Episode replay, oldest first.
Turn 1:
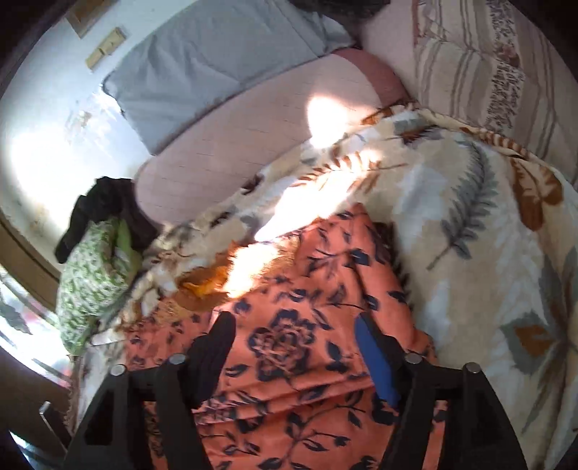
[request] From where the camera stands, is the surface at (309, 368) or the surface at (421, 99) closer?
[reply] The surface at (309, 368)
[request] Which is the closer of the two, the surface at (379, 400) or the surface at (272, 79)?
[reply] The surface at (379, 400)
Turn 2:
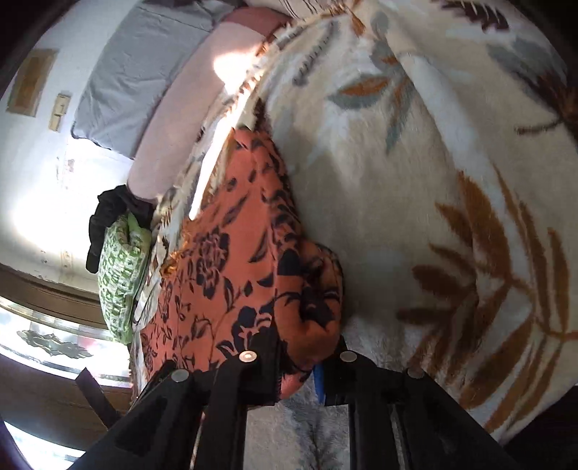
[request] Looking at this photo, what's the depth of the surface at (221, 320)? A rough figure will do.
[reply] 0.17 metres
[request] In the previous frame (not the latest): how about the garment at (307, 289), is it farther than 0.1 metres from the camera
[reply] Yes
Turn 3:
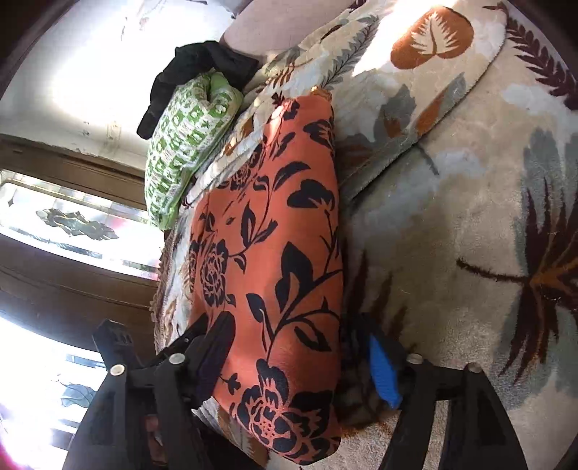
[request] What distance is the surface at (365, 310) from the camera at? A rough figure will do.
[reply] 0.14 metres
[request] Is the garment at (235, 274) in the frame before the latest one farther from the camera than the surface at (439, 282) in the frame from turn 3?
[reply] Yes
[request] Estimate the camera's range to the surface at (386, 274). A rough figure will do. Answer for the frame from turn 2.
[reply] 0.11 metres
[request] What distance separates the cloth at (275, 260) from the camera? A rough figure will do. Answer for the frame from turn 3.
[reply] 0.12 metres
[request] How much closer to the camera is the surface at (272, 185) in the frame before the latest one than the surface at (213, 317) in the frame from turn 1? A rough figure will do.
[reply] 0.12 metres
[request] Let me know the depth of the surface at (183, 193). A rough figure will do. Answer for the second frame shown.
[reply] 0.49 metres
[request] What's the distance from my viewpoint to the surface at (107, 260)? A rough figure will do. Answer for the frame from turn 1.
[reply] 0.41 metres
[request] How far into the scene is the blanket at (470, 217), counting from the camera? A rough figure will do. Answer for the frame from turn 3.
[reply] 0.10 metres
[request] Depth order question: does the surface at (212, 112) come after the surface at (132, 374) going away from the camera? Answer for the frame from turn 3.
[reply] Yes
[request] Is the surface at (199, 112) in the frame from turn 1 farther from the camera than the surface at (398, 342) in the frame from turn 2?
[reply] Yes
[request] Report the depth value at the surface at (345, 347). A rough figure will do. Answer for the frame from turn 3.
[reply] 0.14 metres
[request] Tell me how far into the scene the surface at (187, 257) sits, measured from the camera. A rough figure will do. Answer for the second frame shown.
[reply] 0.27 metres
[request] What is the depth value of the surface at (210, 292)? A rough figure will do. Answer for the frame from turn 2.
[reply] 0.20 metres
